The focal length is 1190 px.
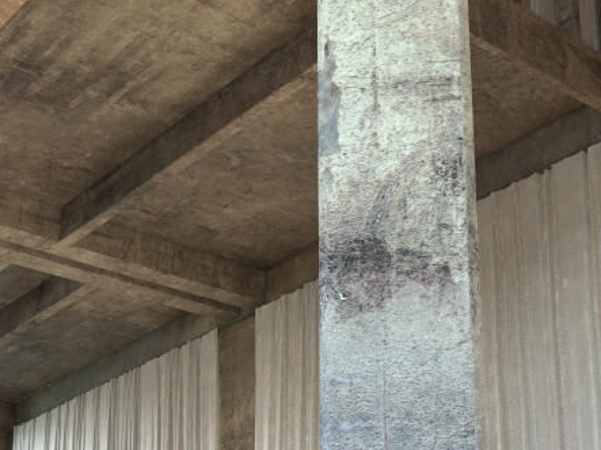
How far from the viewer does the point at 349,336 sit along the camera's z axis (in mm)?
2381

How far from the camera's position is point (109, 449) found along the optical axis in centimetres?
2204

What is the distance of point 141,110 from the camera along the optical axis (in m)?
15.3

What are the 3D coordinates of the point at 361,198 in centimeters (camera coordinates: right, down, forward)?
(13, -5, 251)

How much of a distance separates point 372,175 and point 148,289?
16.7 m

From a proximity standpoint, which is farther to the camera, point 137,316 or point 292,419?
point 137,316

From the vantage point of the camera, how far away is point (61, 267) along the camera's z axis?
18.2m

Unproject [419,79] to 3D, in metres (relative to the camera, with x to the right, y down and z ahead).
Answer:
(0.25, -0.30, 2.61)

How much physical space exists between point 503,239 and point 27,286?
8.79 m

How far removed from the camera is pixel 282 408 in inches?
708

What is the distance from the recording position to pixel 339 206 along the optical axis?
2.51 metres

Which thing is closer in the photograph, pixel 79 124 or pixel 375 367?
pixel 375 367

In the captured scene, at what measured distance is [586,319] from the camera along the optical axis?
540 inches

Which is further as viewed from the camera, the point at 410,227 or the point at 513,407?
the point at 513,407

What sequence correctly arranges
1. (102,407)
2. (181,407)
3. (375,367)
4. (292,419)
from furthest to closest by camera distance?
(102,407) > (181,407) > (292,419) > (375,367)

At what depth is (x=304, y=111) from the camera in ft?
50.0

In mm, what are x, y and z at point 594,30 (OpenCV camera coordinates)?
(3586, -2334, 14962)

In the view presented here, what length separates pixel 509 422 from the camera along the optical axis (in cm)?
1427

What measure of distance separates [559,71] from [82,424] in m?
13.1

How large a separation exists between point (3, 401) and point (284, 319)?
1000 cm

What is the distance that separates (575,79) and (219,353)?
343 inches

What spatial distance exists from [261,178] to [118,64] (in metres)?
3.09

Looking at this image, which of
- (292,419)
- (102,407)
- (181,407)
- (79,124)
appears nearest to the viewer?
(79,124)
